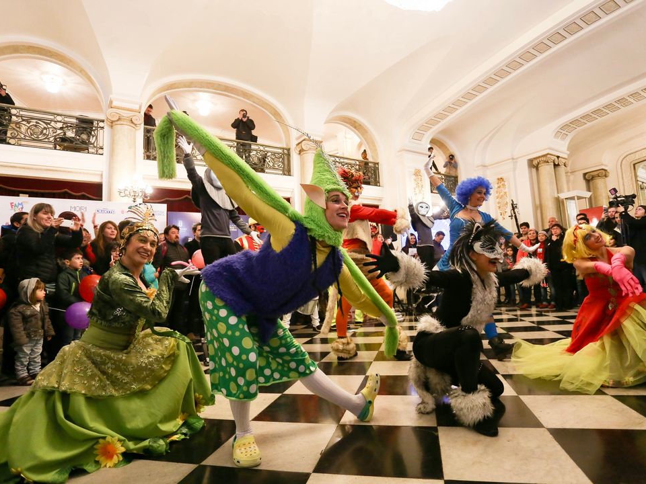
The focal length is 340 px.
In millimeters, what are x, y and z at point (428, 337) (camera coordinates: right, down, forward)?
(492, 444, 1584)

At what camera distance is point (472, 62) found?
8.20m

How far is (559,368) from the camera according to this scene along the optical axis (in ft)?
6.34

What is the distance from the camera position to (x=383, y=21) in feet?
24.1

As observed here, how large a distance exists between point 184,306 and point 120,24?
19.9 feet

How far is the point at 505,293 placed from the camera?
23.6 feet

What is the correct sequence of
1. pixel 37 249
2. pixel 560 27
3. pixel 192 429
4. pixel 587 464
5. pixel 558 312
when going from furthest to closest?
pixel 560 27 > pixel 558 312 > pixel 37 249 > pixel 192 429 > pixel 587 464

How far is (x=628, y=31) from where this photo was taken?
7.01 metres

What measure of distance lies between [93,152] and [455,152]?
10.3 metres

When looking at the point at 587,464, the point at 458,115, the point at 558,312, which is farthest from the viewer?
the point at 458,115

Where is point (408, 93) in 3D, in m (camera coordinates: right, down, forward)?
(2.28, -3.97, 9.17)

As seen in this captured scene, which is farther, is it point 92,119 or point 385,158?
point 385,158

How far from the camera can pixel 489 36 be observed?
24.5ft

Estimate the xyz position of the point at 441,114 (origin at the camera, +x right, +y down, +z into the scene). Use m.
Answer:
(3.29, -3.54, 9.50)

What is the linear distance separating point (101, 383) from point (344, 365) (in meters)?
1.58

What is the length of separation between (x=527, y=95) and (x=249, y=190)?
10.6 meters

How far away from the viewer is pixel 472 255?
165 cm

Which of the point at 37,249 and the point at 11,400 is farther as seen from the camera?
the point at 37,249

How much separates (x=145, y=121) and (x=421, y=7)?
20.9 feet

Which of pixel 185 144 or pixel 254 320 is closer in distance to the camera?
pixel 254 320

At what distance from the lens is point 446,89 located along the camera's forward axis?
8.92m

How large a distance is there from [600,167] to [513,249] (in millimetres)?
8334

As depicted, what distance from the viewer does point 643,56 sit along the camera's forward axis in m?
7.66
